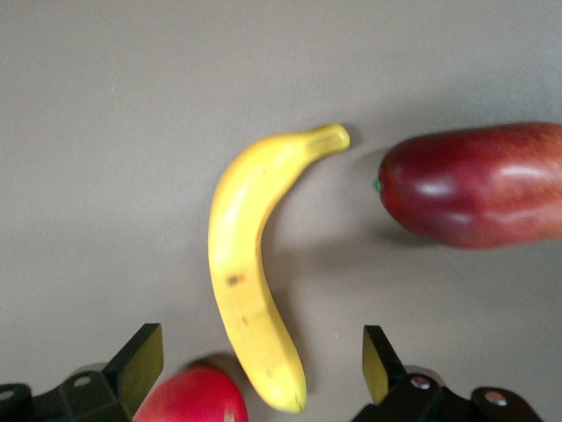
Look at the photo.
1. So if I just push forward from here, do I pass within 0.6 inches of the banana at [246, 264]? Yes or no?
No.
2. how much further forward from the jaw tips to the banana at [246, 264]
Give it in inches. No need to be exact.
2
